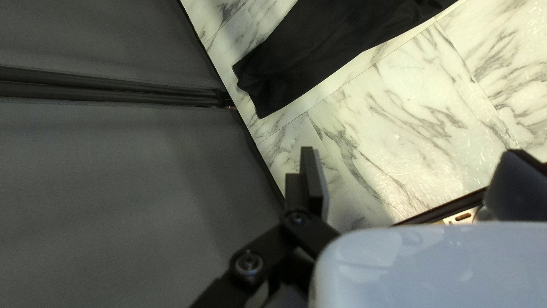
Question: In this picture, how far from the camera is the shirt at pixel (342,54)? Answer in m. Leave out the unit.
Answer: 0.64

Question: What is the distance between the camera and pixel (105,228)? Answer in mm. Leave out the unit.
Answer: 426

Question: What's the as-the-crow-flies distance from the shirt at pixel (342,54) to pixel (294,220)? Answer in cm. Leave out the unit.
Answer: 61

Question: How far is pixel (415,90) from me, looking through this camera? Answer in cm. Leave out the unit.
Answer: 60

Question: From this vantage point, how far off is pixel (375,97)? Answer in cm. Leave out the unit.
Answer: 63

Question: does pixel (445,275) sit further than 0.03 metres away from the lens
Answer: Yes.

